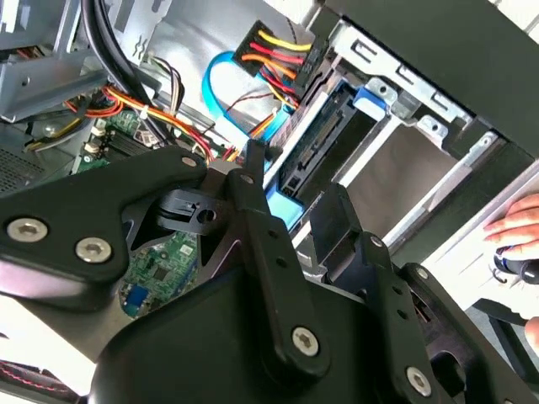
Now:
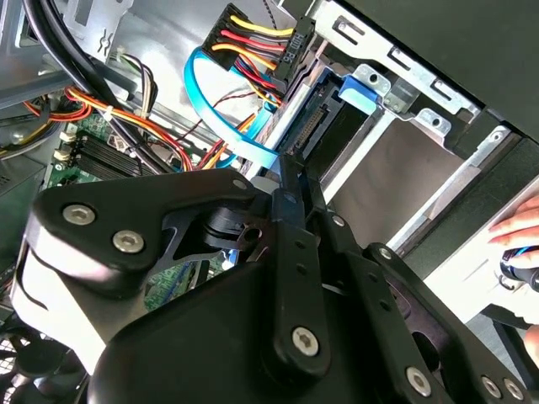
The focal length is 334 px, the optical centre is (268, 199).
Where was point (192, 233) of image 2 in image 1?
moved
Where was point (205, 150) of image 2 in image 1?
[222, 146]
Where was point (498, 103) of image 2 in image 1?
[487, 114]
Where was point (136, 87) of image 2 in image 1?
[161, 87]
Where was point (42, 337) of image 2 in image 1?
hidden
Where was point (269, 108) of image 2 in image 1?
[287, 110]
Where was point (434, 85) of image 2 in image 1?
[433, 97]
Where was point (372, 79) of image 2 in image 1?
[382, 90]
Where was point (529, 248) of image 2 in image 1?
[519, 244]
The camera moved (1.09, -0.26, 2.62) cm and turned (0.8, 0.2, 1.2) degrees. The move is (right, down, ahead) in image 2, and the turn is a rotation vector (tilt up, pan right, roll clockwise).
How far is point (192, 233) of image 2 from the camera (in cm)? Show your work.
Match in image 1: it moved, so can't triangulate
Depth ≈ 10.9 cm
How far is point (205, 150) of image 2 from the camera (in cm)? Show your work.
Match in image 1: (222, 146)
Lens distortion: small
Corrected for the turn = (222, 146) rotated by (-0.8, -0.2, -1.2) degrees = (220, 152)
Disparity in x = 220 - 205 = 15 px
Pixels from centre = 220 - 268 = -48 px
Depth = (focal length · move right - pixels from centre · move ahead) / disparity = (334 · 1.09 - (-48) · 2.62) / 15 = (364.06 - (-125.76)) / 15 = 489.82 / 15 = 32.7 cm
